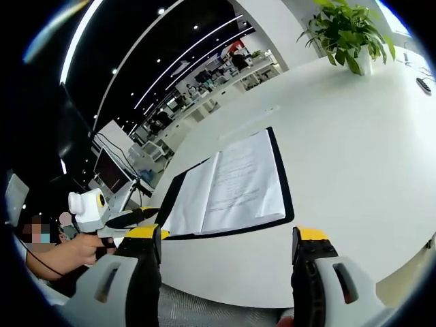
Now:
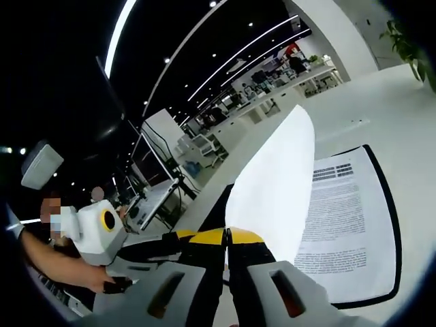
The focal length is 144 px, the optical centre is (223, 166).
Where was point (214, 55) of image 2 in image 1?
[158, 60]
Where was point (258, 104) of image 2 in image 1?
[201, 104]
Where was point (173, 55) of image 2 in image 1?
[120, 65]
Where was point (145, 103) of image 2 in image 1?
[95, 117]
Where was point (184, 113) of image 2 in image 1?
[131, 122]
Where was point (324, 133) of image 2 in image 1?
[242, 124]
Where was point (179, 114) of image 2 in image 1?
[127, 123]
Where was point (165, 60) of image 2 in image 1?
[113, 71]
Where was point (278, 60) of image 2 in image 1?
[221, 59]
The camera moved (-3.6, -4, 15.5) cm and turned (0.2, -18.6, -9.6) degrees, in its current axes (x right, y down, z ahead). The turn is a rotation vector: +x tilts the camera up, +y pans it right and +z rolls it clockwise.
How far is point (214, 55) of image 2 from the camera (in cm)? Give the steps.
Same point in image 1: (158, 60)
Lens distortion: too large to triangulate
Estimated depth ≈ 331.0 cm
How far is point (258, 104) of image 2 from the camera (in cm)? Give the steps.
Same point in image 1: (201, 104)
Lens distortion: too large to triangulate
Estimated depth ≈ 237.9 cm
